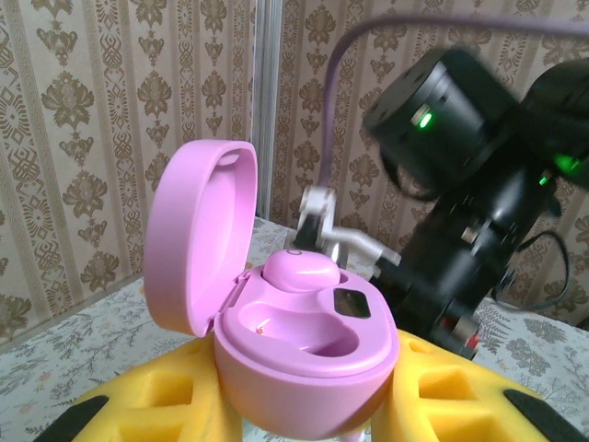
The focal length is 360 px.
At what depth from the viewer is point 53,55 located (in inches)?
17.57

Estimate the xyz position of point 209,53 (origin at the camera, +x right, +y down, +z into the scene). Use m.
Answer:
(-0.164, -0.312, 0.664)

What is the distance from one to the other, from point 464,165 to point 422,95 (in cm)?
4.7

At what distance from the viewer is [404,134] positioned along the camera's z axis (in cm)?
19.6

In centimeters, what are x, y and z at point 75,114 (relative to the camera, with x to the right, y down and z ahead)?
(-30.7, -14.7, 48.9)

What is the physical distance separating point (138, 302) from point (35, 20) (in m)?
0.397

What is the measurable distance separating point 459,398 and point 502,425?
0.045 ft

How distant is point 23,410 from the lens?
39.1 cm

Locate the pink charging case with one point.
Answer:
[304,359]

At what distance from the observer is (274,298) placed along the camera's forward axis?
0.289ft

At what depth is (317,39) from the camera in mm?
727

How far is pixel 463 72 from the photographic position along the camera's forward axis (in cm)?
19.1

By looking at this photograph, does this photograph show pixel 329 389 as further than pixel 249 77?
No

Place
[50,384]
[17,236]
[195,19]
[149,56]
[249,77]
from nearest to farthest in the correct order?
[50,384] → [17,236] → [149,56] → [195,19] → [249,77]

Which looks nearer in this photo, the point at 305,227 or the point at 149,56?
the point at 305,227

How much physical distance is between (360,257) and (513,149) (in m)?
0.112

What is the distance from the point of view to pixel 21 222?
470 millimetres

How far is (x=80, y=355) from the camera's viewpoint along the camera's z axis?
0.462 m
